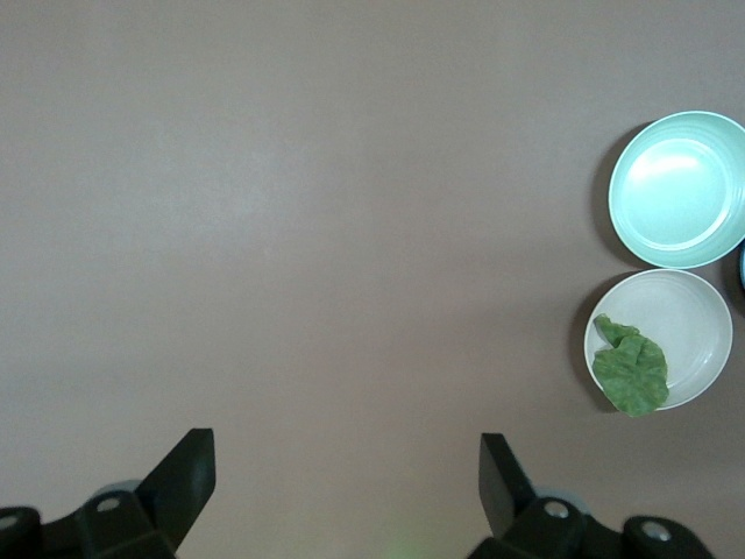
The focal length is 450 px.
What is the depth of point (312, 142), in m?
0.590
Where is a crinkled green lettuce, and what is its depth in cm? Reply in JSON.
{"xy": [630, 369], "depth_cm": 61.5}
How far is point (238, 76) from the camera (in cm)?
57.7
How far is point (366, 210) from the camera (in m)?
0.602
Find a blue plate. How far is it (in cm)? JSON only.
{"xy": [676, 195], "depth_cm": 58.8}
